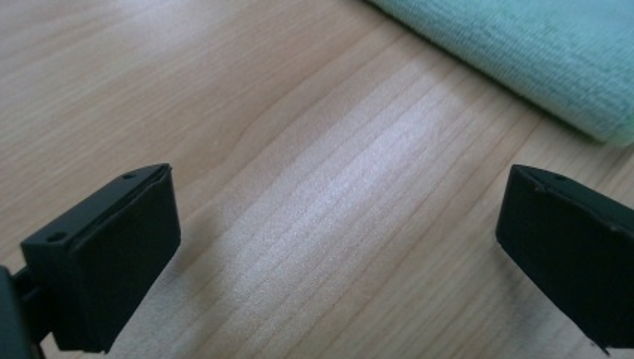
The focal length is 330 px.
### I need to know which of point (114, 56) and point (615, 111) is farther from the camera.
Measured from the camera, the farther of point (114, 56) and point (615, 111) is point (114, 56).

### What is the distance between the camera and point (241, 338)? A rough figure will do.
Point (241, 338) has a depth from the camera of 0.09 meters.

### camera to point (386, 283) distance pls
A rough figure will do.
The distance from the camera to point (386, 283) is 0.10 meters.

